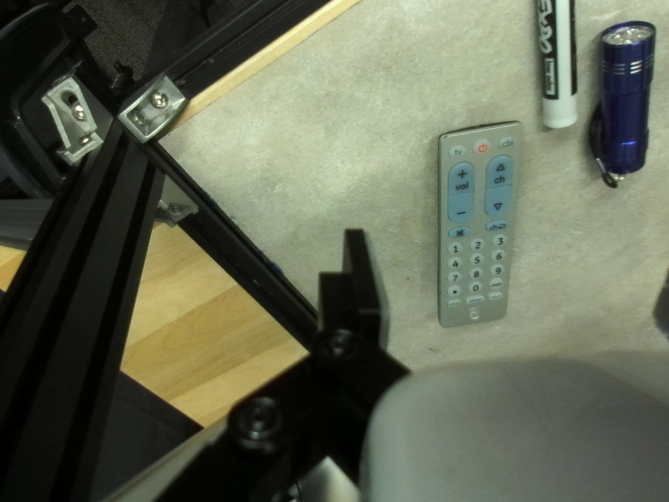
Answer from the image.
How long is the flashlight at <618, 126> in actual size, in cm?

It's about 9.8 cm long.

